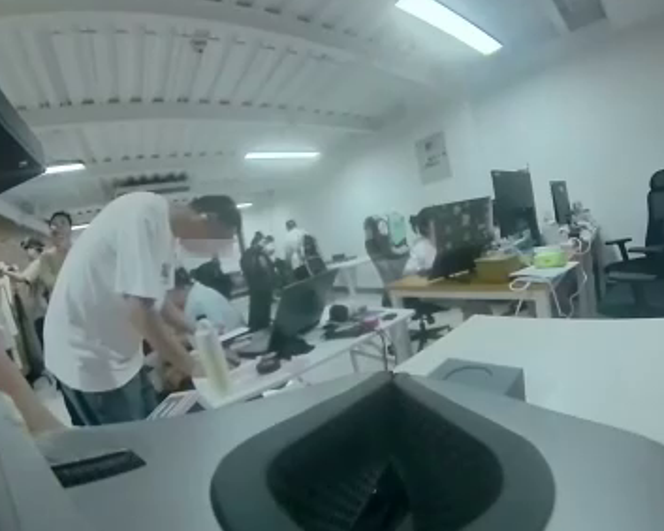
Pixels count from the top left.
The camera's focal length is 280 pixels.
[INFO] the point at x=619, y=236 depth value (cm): 195.7
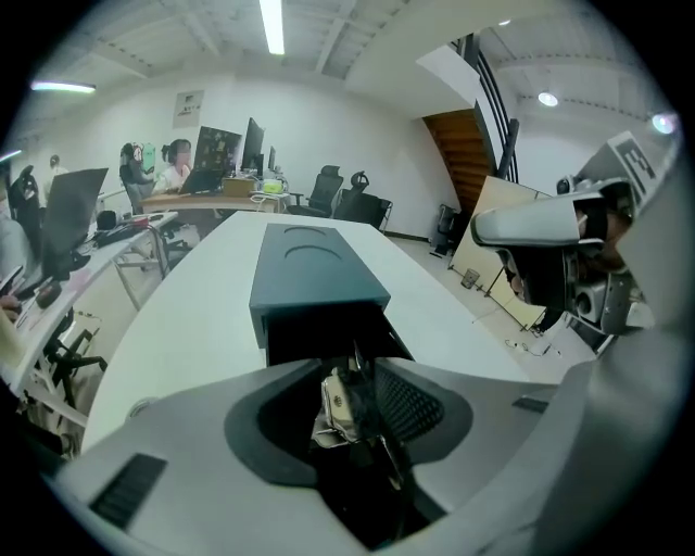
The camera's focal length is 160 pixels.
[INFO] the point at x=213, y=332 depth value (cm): 16.5
